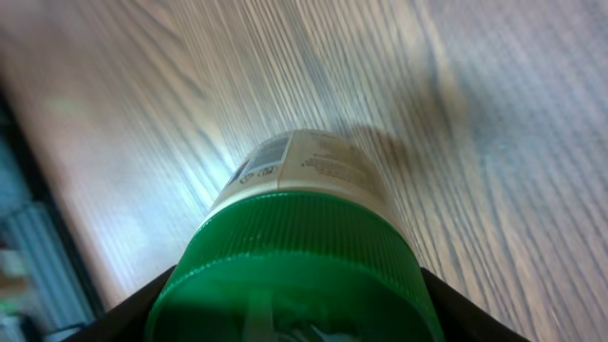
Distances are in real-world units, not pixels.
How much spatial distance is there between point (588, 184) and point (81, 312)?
43.1 cm

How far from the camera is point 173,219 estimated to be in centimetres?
27.0

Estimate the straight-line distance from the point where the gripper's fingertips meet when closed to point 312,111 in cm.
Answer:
14.2

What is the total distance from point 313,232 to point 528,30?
187 mm

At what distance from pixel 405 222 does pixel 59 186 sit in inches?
13.19

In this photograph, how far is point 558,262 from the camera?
0.596 ft

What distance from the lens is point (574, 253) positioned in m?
0.178

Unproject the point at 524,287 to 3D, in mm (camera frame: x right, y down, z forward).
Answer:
(139, 73, 189)

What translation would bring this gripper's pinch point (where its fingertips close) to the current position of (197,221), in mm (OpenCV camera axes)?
(-88, 10, 167)

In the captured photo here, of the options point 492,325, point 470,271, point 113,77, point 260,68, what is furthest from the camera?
point 113,77

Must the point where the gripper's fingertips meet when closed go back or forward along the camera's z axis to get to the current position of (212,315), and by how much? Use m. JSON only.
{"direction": "back", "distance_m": 0.030}

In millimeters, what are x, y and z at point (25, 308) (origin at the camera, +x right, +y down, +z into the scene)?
(-305, 153, 338)

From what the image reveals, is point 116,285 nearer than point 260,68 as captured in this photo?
No

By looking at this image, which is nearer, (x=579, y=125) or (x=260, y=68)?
(x=579, y=125)

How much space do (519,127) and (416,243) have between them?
93mm

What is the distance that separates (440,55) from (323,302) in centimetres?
17.4

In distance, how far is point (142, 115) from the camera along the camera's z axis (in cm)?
26.4

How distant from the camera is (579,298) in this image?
18.1 centimetres

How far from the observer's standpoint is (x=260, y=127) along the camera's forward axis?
229 mm

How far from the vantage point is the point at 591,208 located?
0.172 metres

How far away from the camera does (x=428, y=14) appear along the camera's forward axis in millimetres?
183

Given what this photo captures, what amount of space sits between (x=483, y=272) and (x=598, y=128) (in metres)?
0.103

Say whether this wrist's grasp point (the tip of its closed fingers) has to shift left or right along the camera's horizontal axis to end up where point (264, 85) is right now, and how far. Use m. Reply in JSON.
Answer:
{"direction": "left", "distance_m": 0.026}

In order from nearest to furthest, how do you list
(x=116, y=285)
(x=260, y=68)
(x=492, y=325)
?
(x=492, y=325)
(x=260, y=68)
(x=116, y=285)

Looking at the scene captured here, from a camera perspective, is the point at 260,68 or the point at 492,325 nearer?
the point at 492,325

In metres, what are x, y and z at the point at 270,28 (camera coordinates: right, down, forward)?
(-0.022, -0.099, 0.216)

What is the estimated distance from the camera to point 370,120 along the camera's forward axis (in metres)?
0.203
